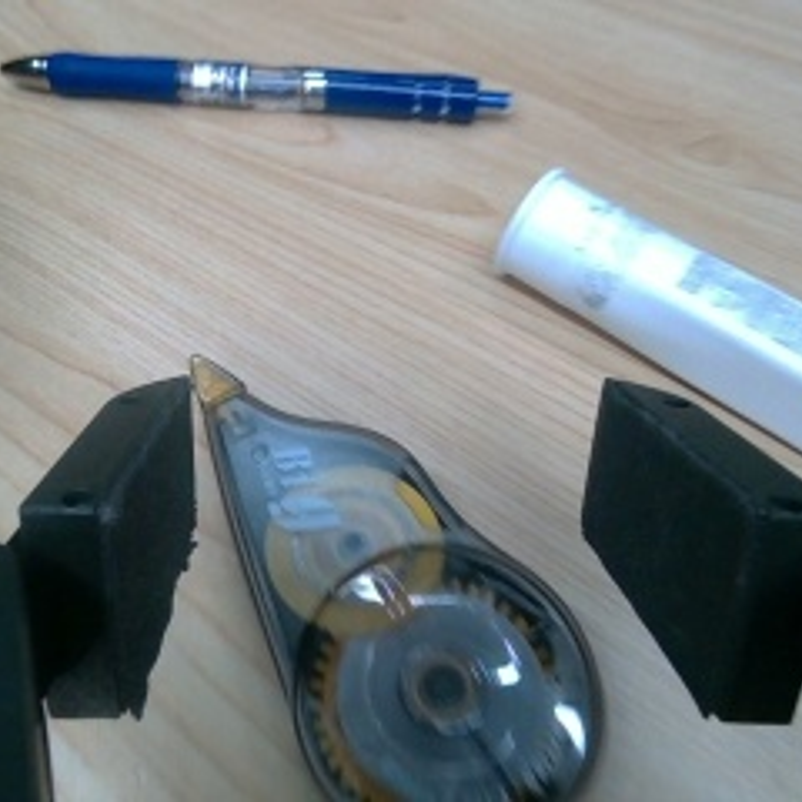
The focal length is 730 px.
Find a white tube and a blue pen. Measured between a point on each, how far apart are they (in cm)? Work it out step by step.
White tube: at (730, 325), depth ≈ 14.3 cm
Blue pen: at (255, 85), depth ≈ 20.6 cm
Gap across the image ≈ 12.5 cm
Depth gap = 20.6 - 14.3 = 6.3 cm
Total distance = √(gap across the image² + depth gap²) = √(12.5² + 6.3²) = 14.0 cm
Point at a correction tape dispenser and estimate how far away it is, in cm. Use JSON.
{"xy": [399, 619], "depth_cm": 11.8}
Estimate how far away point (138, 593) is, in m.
0.078
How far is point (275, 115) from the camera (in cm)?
21.1
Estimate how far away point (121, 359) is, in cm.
16.4
